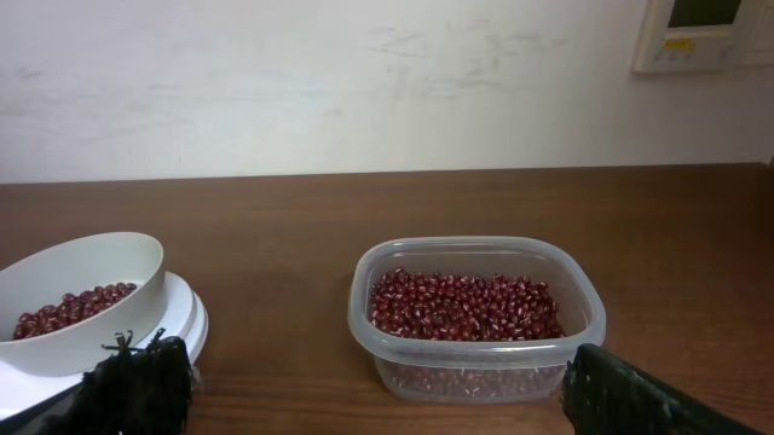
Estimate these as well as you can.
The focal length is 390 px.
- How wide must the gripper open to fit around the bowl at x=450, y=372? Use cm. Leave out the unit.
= 15.5
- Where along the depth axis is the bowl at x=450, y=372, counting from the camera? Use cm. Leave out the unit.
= 23.8
